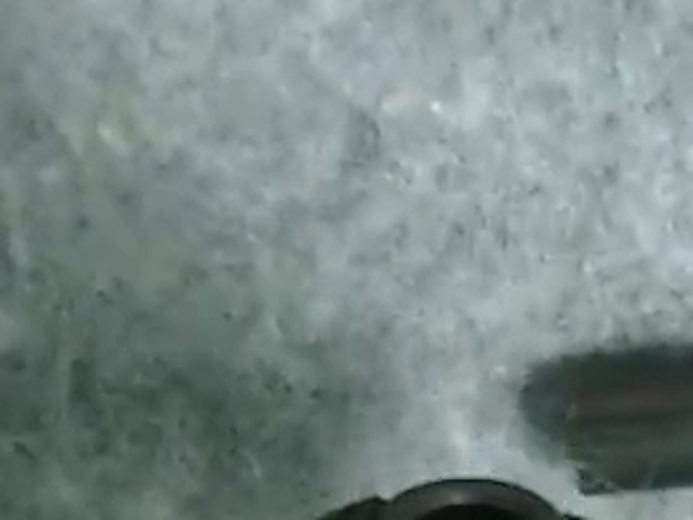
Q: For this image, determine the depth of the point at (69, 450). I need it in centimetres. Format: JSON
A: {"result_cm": 18.5}
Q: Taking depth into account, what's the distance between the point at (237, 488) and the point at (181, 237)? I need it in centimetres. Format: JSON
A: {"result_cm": 3.9}
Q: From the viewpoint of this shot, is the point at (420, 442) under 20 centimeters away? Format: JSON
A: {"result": true}
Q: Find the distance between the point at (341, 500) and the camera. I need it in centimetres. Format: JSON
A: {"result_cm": 17.3}
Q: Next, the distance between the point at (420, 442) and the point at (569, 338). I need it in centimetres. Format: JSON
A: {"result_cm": 2.8}
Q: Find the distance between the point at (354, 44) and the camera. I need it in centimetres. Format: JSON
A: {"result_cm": 16.2}
